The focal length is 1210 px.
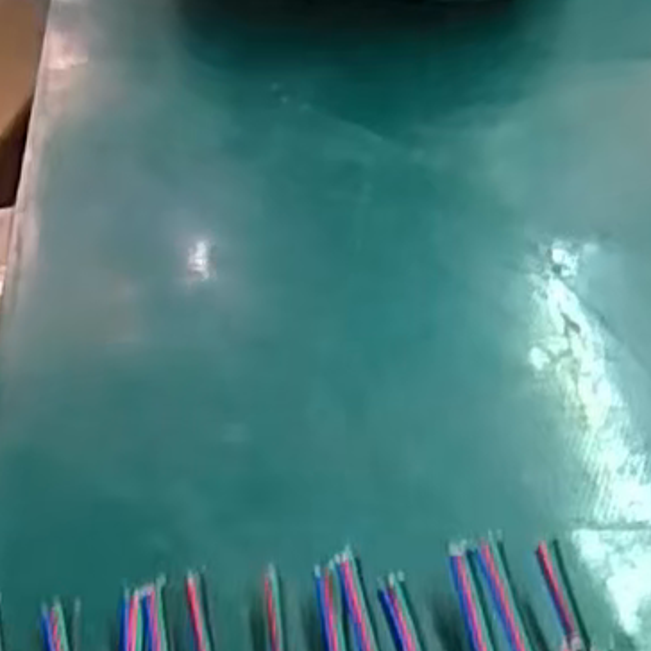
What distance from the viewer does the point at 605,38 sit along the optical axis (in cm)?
52.5

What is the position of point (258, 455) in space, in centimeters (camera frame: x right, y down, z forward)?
(-1.9, 3.6, 35.0)

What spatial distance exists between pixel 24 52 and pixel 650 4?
0.458 meters

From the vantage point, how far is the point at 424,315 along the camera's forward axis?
1.253ft

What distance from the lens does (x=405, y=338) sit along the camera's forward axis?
1.230 feet

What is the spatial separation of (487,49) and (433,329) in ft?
0.616

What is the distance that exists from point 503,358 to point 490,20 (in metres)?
0.207

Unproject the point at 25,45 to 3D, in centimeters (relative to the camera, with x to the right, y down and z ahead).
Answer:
(-21.1, -19.7, 83.5)

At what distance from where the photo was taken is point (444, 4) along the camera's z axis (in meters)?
0.503

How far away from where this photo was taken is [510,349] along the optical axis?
37.3 cm

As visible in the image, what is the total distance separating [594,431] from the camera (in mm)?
357

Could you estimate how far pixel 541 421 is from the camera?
357mm

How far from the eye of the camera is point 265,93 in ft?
1.540

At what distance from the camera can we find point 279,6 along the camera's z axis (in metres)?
0.496

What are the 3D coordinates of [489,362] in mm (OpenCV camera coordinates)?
(49, 11, 369)
